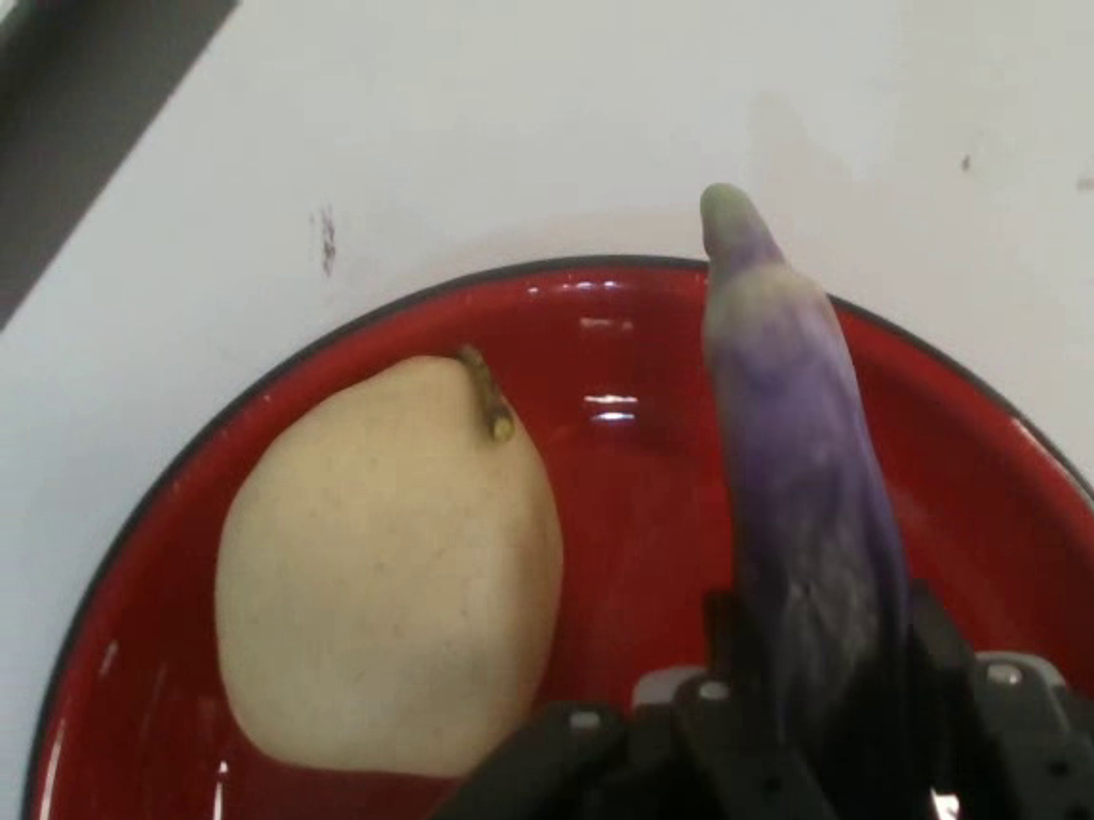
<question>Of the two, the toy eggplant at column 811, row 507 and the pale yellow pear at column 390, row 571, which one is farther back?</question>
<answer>pale yellow pear</answer>
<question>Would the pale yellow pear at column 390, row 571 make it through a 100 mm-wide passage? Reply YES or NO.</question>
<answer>YES</answer>
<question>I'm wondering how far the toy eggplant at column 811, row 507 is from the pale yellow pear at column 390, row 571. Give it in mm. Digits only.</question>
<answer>91</answer>
